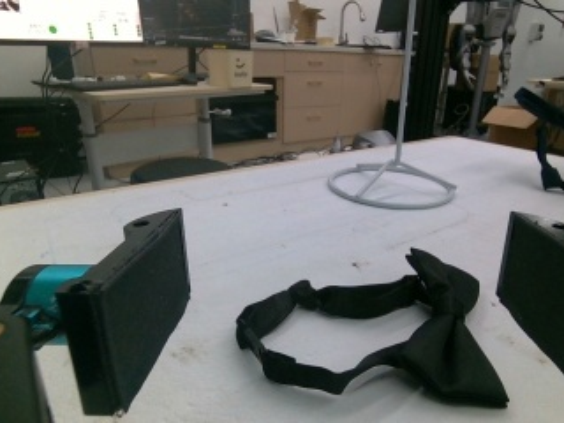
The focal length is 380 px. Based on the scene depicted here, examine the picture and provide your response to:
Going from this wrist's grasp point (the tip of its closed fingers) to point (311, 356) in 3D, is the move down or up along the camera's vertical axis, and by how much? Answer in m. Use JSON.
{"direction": "down", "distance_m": 0.063}

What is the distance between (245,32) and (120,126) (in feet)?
3.15

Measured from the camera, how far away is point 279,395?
6.46 inches

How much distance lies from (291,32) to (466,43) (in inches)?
57.59

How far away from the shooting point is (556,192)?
0.41m

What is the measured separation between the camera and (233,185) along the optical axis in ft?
1.39

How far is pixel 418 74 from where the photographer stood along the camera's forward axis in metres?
2.09

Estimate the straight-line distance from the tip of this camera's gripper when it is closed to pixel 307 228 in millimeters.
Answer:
209

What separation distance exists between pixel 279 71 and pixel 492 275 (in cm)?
270.7

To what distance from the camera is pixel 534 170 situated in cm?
49.3

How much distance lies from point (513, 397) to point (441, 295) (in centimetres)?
5.6

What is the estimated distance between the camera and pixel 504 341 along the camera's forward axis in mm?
192

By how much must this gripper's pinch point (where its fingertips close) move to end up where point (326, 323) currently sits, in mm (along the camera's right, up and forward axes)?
(8, -54, 95)

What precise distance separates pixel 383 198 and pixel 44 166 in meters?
2.58

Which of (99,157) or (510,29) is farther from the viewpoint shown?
(510,29)

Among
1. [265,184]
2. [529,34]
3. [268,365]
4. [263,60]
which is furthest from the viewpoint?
[529,34]

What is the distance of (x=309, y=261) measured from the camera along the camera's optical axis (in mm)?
270

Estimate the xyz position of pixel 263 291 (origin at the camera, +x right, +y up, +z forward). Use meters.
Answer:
(-0.011, -0.049, 0.237)

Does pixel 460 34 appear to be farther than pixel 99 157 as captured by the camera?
Yes

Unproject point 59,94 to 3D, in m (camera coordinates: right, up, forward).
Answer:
(-1.305, 0.688, 2.316)

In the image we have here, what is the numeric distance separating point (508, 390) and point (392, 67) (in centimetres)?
348.8

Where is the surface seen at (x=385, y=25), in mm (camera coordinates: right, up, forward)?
(875, 1574, 3179)

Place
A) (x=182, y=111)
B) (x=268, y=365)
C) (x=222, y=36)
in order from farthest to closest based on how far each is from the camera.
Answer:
(x=182, y=111)
(x=222, y=36)
(x=268, y=365)

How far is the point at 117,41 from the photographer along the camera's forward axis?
159.3 cm

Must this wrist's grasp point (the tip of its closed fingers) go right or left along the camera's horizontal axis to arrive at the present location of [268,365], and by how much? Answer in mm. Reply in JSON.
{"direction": "left", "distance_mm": 22}

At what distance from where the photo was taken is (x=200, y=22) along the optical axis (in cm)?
181.7

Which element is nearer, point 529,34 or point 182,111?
point 182,111
